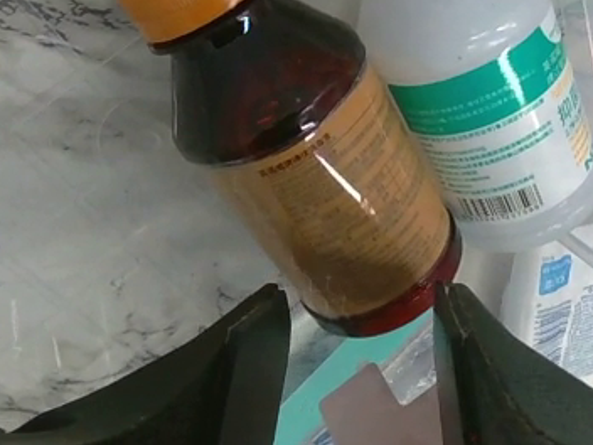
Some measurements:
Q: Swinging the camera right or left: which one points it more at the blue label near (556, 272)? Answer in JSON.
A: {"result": "right"}
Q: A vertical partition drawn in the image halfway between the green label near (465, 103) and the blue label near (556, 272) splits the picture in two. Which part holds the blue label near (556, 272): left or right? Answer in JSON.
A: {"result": "right"}
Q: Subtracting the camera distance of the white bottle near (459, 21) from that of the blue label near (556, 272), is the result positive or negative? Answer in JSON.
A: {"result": "positive"}
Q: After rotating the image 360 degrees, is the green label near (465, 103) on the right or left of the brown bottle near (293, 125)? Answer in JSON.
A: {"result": "right"}
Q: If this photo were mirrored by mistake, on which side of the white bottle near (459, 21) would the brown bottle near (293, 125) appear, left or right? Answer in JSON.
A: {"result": "right"}
